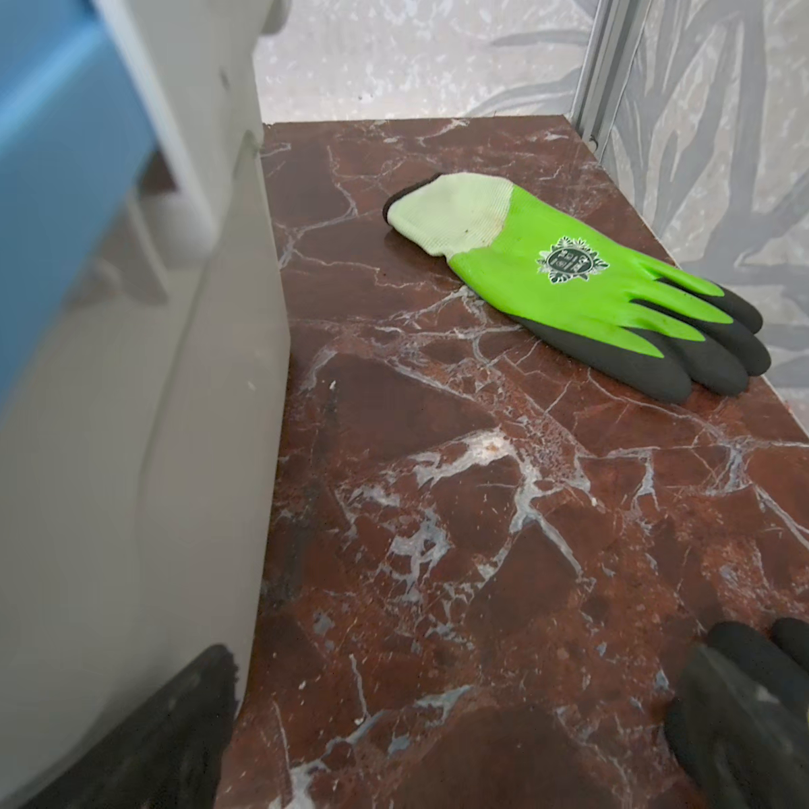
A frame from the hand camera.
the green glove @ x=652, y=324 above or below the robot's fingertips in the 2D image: Above.
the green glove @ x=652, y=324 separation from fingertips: 218 mm.
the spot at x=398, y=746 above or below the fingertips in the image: Below.
